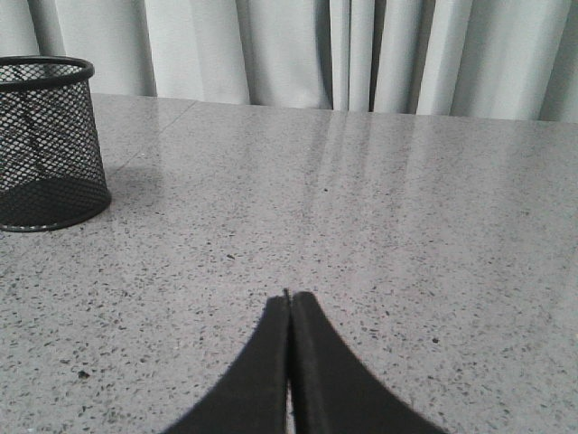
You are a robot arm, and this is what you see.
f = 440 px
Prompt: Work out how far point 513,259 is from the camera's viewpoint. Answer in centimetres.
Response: 28.0 centimetres

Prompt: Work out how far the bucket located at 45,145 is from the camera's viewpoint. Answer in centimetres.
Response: 27.0 centimetres

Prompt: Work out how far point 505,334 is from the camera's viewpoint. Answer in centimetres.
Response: 22.1 centimetres

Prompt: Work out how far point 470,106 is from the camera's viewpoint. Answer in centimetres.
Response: 60.7 centimetres

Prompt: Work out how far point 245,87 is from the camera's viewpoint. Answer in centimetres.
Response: 60.3 centimetres

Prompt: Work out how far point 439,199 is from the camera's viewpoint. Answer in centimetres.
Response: 35.6 centimetres

